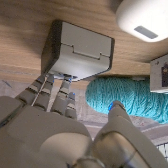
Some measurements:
Operator: What's the distance from my viewpoint to the surface at [102, 60]?
(A) 438 mm
(B) 81 mm
(C) 249 mm
(D) 142 mm
Robot: D
Operator: The combination lock near [77, 51] closer than 70 mm to the lens?
(A) Yes
(B) No
Robot: B
Operator: distance from the combination lock near [77, 51] to the surface at [130, 22]?
(A) 25 mm
(B) 55 mm
(C) 119 mm
(D) 257 mm
Robot: B
Operator: what depth is the surface at [77, 20] at
(A) 122 mm
(B) 54 mm
(C) 182 mm
(D) 81 mm
Robot: A
Operator: I need to know which is nearer the camera, the surface at [165, 78] or the surface at [63, 27].
(A) the surface at [165, 78]
(B) the surface at [63, 27]
Robot: B
Operator: Estimate the true distance between the surface at [101, 91] and the surface at [77, 20].
(A) 386 mm
(B) 227 mm
(C) 654 mm
(D) 1108 mm
Robot: B
Operator: The surface at [101, 91] — depth?
(A) 324 mm
(B) 207 mm
Robot: A
Operator: At what distance from the camera does the surface at [44, 27] appear?
(A) 194 mm
(B) 130 mm
Robot: B
